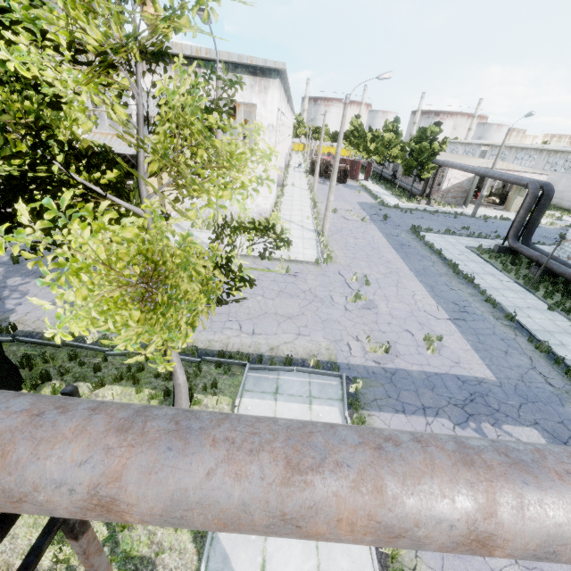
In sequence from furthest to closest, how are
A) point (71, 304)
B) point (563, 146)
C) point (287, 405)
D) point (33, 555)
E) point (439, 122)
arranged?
1. point (563, 146)
2. point (439, 122)
3. point (71, 304)
4. point (287, 405)
5. point (33, 555)

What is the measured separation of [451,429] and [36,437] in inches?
369

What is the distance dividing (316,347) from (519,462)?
892cm

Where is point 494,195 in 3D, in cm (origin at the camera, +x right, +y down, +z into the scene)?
(3307, -1417, 4512)

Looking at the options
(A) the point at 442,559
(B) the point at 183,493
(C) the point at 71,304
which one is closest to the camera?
(B) the point at 183,493

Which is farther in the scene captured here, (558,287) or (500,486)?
(558,287)

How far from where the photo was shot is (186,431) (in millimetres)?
1550

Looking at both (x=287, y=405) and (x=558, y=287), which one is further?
(x=558, y=287)

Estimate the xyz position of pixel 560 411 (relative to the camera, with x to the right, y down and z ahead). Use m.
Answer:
(8.59, 3.94, 8.91)

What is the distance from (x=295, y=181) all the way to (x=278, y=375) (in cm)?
3806

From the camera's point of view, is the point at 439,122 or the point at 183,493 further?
the point at 439,122

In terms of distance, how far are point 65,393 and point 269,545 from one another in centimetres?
550

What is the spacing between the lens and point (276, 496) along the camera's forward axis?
141cm

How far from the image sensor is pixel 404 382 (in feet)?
30.7

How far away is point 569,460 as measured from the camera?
163cm

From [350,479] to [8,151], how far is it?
5.17 meters

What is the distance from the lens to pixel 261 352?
9891 millimetres

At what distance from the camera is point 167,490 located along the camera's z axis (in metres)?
1.40

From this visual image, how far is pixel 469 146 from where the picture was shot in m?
69.5

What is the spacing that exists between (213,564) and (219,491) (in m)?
5.47

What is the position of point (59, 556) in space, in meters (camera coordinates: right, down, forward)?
(-3.87, 4.63, 4.89)

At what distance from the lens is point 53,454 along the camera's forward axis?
1425mm

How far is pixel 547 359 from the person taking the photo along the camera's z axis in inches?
435
